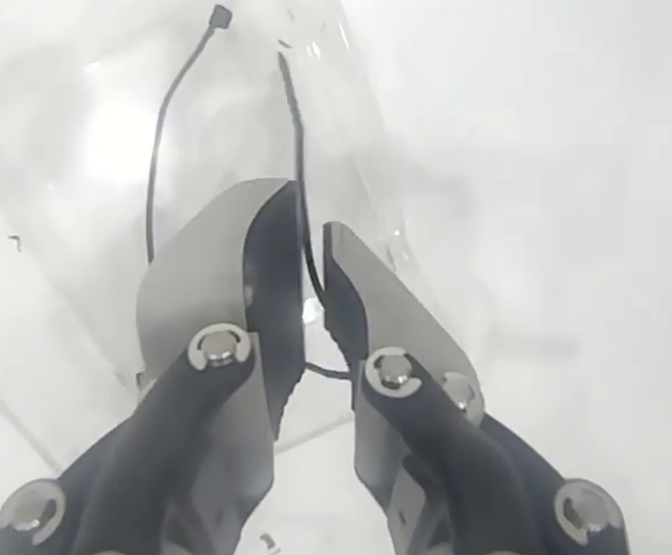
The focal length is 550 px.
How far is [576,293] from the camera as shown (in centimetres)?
18.1

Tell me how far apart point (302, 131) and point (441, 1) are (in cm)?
4.7

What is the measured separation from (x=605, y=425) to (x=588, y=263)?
0.239 ft

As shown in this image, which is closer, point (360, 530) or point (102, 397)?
point (102, 397)

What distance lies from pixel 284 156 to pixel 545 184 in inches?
3.05

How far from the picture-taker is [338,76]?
135mm

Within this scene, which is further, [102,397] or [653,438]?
[653,438]

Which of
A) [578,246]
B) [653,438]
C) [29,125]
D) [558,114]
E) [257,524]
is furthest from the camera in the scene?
[653,438]

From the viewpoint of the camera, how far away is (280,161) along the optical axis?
14.2cm

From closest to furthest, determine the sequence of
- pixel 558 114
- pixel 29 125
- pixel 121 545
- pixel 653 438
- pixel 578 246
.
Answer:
pixel 121 545 < pixel 29 125 < pixel 558 114 < pixel 578 246 < pixel 653 438

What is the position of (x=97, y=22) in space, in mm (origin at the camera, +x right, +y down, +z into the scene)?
(-55, -58, 119)

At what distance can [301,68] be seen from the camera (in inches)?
5.22

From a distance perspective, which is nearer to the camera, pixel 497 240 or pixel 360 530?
pixel 497 240

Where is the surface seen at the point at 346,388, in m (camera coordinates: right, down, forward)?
(0.003, 0.036, 0.180)

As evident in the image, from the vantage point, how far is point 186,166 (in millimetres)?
137

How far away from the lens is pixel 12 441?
162mm

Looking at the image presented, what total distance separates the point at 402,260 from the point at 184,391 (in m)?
0.098

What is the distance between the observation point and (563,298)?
7.13 inches

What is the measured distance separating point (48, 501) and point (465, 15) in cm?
13.5

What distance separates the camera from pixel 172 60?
0.126 metres

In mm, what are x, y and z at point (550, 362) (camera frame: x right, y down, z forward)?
(74, 29, 192)

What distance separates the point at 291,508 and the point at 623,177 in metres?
0.155

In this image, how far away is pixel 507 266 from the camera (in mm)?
171
